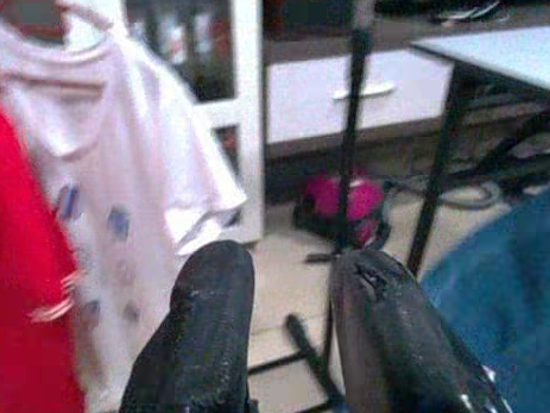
Using depth, how far is pixel (134, 298) from pixel (137, 17)? No need to be exact.
66 centimetres
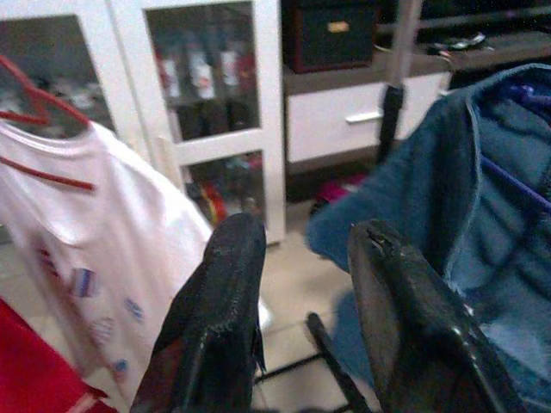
Using depth, how far is pixel (487, 109) from pixel (153, 52)? No need to be exact.
69 centimetres
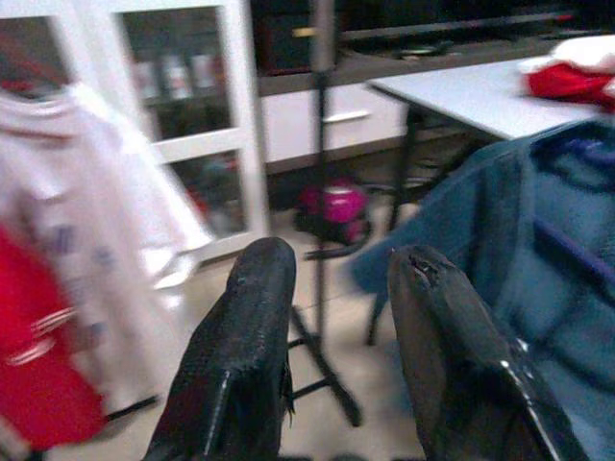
Using depth, how far is pixel (180, 249) from pixel (523, 164)? No need to be exact.
40 centimetres
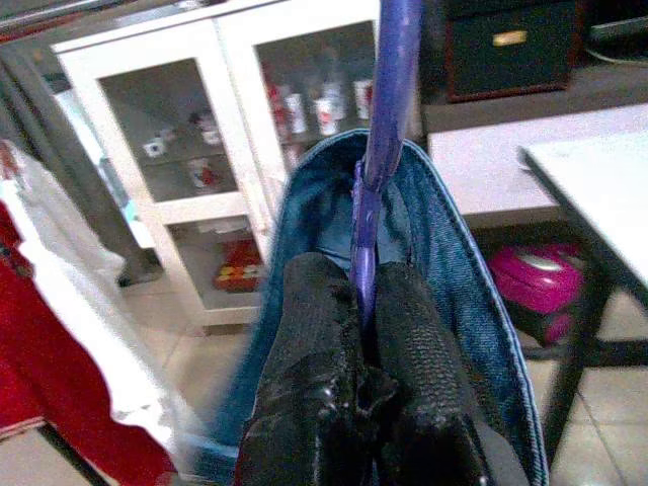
Using depth, how far is pixel (622, 461) from pixel (76, 80)? No need to be exact.
135 centimetres
